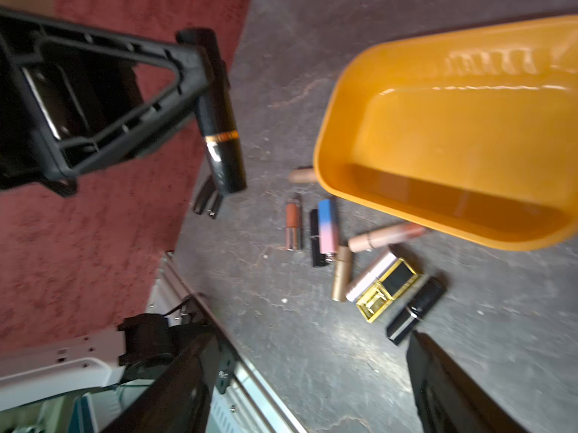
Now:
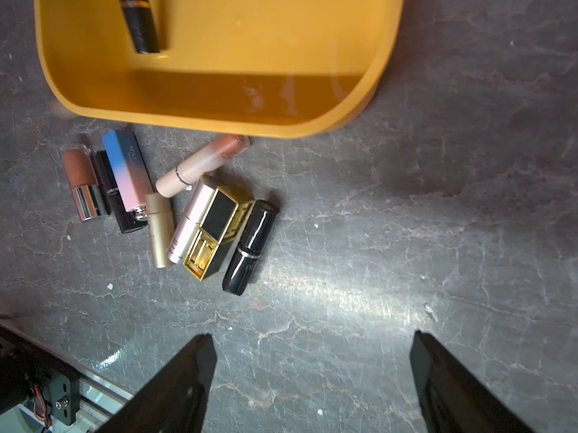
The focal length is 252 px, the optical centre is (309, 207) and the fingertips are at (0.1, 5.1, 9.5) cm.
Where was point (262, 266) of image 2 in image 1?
[419, 329]
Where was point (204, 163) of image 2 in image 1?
[391, 237]
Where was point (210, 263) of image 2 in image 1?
[381, 312]
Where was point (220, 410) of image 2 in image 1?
out of view
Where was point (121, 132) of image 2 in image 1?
[330, 200]
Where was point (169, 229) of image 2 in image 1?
[347, 275]
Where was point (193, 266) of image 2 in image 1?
[364, 308]
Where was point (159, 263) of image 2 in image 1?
[335, 297]
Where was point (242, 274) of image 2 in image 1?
[405, 329]
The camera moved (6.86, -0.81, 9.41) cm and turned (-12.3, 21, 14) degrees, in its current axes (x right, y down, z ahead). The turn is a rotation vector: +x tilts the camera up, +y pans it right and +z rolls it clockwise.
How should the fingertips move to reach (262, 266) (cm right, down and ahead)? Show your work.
Same point in image 1: (419, 329)
Lens distortion: small
Corrected for the turn = (419, 329) rotated by (12.3, -21, -14) degrees = (333, 245)
Disparity in x = 333 - 262 = 71 px
Pixels from centre = 333 - 309 = 24 px
Depth = (focal length * move right - pixels from centre * move ahead) / disparity = (252 * 6.86 - 24 * 9.41) / 71 = (1728.72 - 225.84) / 71 = 1502.88 / 71 = 21.2 cm
Right of the camera ≈ -3.9 cm
Down from the camera ≈ 4.7 cm
Offset = (right, down, depth) - fingertips = (-3.9, 4.7, 21.2) - (0.1, 5.1, 9.5) = (-4.0, -0.4, 11.7) cm
Between the fingers? no
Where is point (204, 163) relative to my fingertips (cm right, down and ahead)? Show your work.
Same point in image 1: (391, 237)
Lens distortion: small
Corrected for the turn = (391, 237) rotated by (12.3, -21, -14) degrees = (295, 174)
Disparity in x = 295 - 204 = 91 px
Pixels from centre = 295 - 309 = -14 px
Depth = (focal length * move right - pixels from centre * move ahead) / disparity = (252 * 6.86 - (-14) * 9.41) / 91 = (1728.72 - (-131.74)) / 91 = 1860.46 / 91 = 20.4 cm
Right of the camera ≈ -8.5 cm
Down from the camera ≈ -3.3 cm
Offset = (right, down, depth) - fingertips = (-8.5, -3.3, 20.4) - (0.1, 5.1, 9.5) = (-8.6, -8.4, 10.9) cm
Between the fingers? no
